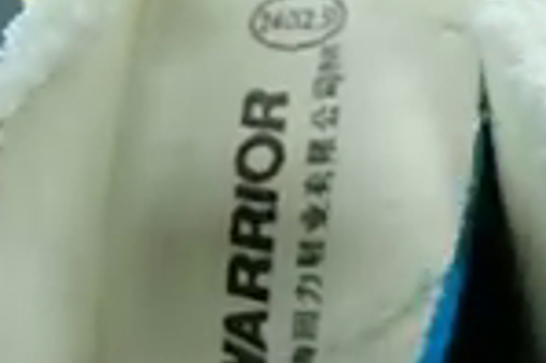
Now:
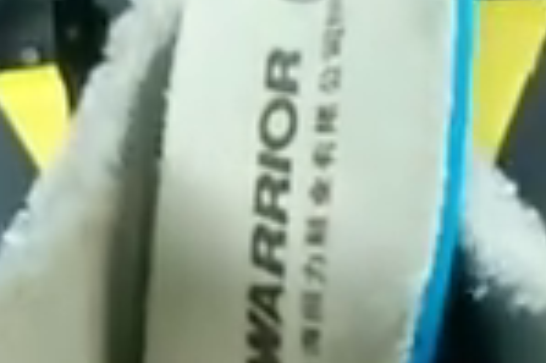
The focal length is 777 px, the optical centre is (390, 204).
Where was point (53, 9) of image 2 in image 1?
out of view
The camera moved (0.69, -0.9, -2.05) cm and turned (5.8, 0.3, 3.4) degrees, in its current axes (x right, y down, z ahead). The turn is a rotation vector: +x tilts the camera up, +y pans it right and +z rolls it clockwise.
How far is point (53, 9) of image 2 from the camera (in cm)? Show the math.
Same point in image 1: out of view, so can't triangulate
Depth by eye ≈ 14.4 cm
